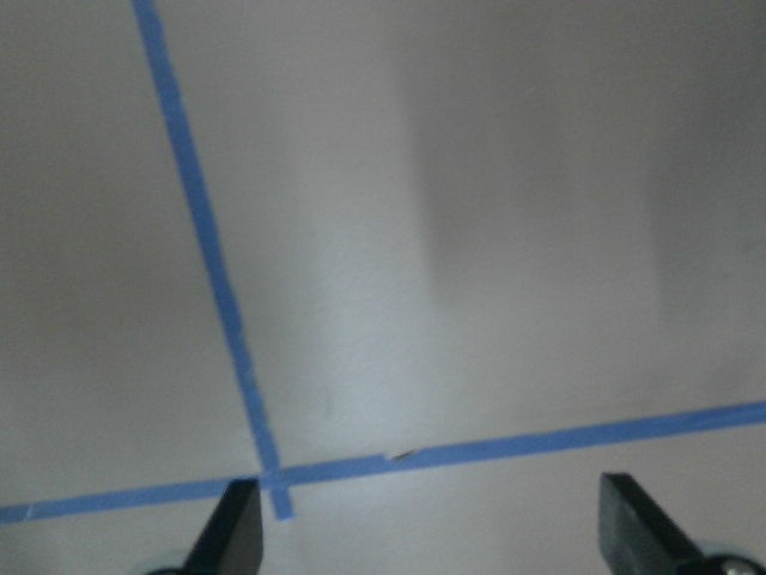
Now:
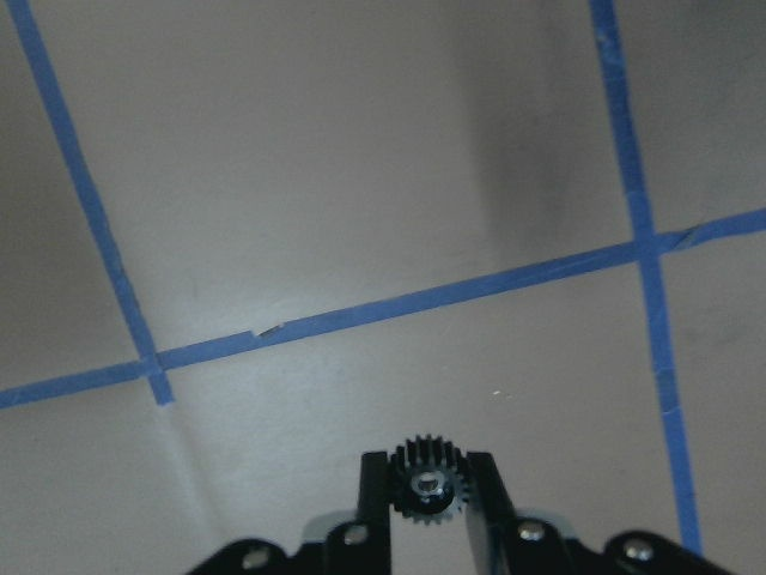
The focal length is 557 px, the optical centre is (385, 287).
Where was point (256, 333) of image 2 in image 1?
[389, 457]
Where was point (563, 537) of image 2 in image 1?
on the gripper
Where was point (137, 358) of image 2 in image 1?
[260, 471]
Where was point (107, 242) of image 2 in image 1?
[240, 351]
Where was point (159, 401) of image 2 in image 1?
[279, 517]
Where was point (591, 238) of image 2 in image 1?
out of view
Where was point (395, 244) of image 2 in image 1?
[555, 376]
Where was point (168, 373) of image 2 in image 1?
[291, 489]
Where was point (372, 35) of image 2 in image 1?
[552, 152]
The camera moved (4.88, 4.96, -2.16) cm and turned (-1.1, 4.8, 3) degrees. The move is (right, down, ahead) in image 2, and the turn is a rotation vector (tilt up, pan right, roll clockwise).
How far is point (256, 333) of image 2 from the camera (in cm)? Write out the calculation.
Same point in image 1: (389, 457)
Lens distortion: small
Without the rotation = (389, 457) rotated by (1.1, -4.8, -3) degrees = (351, 447)
Shift in y = 447 - 333 = 114 px
Pixels from centre = 447 - 287 = 160 px
Depth = (focal length * move down - pixels from centre * move ahead) / shift = (557 * 4.96 - 160 * (-2.16)) / 114 = (2762.72 - (-345.6)) / 114 = 3108.32 / 114 = 27.3 cm
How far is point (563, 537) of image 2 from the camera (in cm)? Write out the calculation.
Same point in image 1: it moves with the camera, so can't triangulate
Estimated depth: about 11.2 cm
